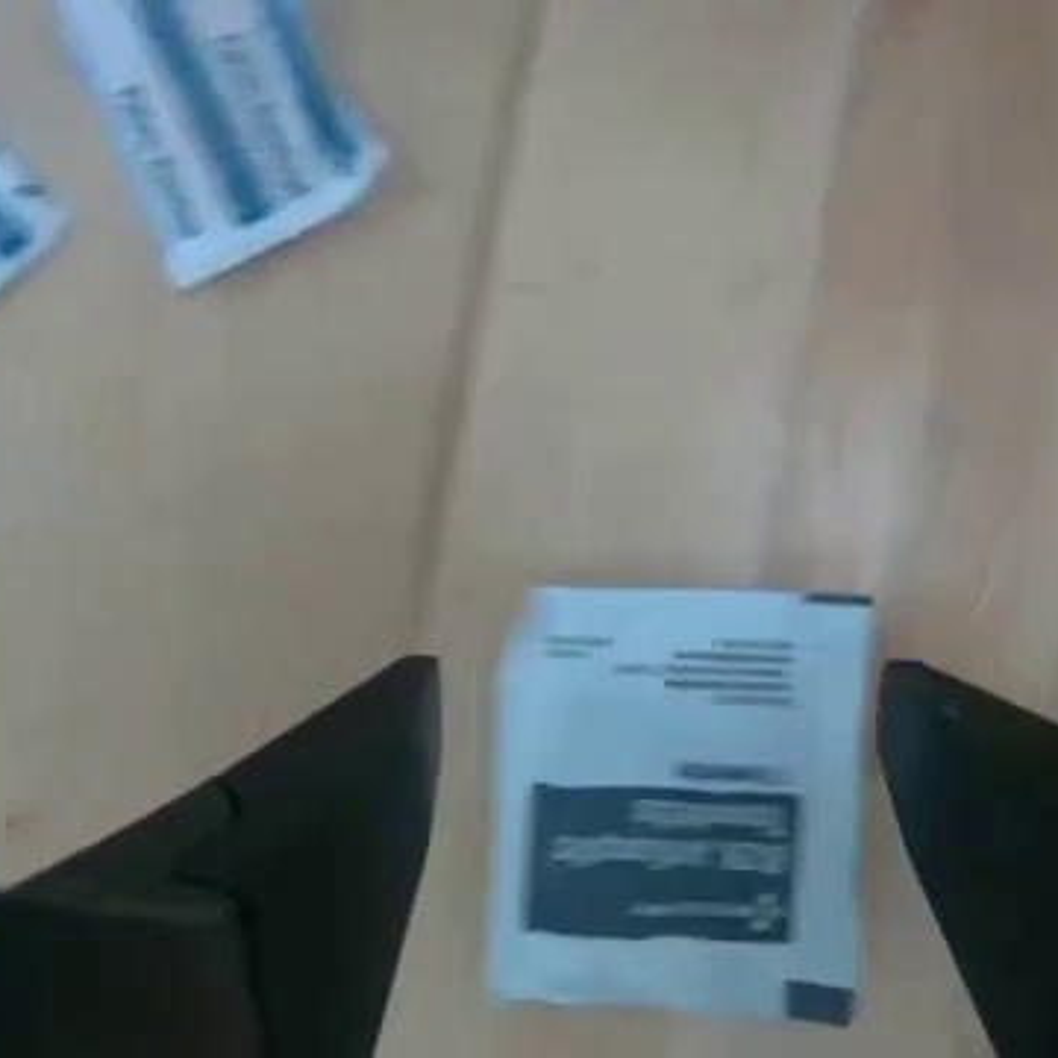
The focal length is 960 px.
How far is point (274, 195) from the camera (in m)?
0.129
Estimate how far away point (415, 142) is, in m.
0.130
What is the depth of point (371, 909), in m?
0.082
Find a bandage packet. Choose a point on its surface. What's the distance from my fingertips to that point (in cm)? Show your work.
Where the fingertips would meet: at (664, 697), depth ≈ 10.9 cm
Bandage packet: at (254, 157), depth ≈ 12.9 cm
Forward = object depth - fingertip depth = 12.9 - 10.9 = 2.0 cm
Right of the fingertips ≈ -5.4 cm
Down from the fingertips ≈ -7.0 cm
Distance = √(forward² + right² + down²) = √(2.0² + (-5.4)² + (-7.0)²) = 9.1 cm
